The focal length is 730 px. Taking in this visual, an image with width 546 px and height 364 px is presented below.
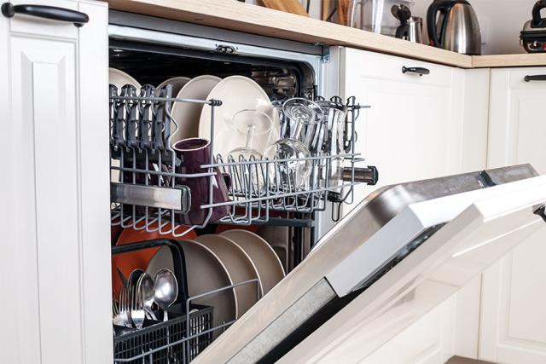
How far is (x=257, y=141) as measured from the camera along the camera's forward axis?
1391 millimetres

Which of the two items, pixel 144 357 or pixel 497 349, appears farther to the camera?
pixel 497 349

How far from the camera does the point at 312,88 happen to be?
4.87 ft

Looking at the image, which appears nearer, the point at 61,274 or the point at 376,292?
the point at 376,292

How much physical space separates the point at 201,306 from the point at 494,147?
1244 mm

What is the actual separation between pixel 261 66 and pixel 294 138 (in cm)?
23

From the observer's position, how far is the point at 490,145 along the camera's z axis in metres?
2.20

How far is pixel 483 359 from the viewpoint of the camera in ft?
7.37

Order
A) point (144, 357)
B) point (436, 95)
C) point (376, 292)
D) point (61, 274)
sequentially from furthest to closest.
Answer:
point (436, 95), point (144, 357), point (61, 274), point (376, 292)

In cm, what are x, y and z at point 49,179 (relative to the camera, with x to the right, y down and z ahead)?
(-27, 0, 89)

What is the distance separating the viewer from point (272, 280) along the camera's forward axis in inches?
59.8

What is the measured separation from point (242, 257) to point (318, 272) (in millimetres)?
781

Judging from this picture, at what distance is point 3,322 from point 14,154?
20 centimetres

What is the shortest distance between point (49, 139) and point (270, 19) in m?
0.48

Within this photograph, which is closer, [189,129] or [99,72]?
[99,72]

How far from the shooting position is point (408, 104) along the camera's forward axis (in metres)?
1.83

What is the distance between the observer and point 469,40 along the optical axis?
2375 mm

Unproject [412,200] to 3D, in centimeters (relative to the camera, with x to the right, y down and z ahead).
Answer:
(14, 2, 73)

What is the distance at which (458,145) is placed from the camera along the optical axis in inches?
85.9

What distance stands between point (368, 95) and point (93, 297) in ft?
2.89

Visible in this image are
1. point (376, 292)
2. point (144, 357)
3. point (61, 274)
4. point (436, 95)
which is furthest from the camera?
point (436, 95)

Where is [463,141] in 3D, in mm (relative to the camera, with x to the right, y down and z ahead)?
(574, -121, 2209)

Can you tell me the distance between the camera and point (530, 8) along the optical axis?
8.68 ft
